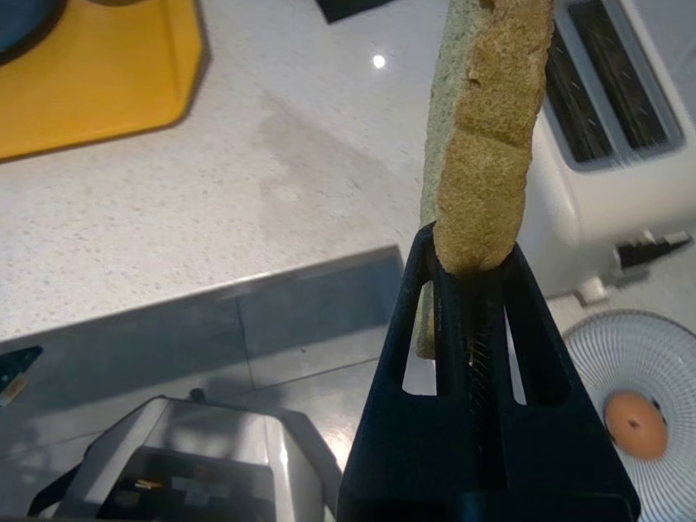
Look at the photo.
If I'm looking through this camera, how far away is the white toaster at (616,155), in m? It's about 0.346m away.
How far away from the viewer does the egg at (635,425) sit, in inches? Depth: 15.8in.
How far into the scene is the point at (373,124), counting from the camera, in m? Roughly 0.547m.
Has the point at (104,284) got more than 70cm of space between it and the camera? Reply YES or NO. NO
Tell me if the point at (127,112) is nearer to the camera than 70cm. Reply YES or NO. YES
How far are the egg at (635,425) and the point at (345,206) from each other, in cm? Roughly 31.8cm in a straight line.
